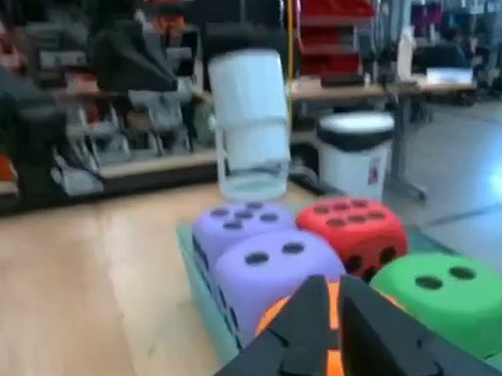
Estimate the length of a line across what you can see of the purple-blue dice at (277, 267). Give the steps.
True size ~ 8.7 cm
Edge pixels: (222, 307), (321, 237)
Size in the image = sqrt((321 - 222)**2 + (307 - 237)**2) = 121 px
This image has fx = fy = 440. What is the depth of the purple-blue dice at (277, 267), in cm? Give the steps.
Distance = focal length * true size / size in the image = 440 * 8.7 / 121 = 31.6 cm
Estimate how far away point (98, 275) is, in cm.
47.0
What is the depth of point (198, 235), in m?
0.37
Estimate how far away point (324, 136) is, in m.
2.71
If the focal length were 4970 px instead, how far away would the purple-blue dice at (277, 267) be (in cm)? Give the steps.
Distance = focal length * true size / size in the image = 4970 * 8.7 / 121 = 357.3 cm
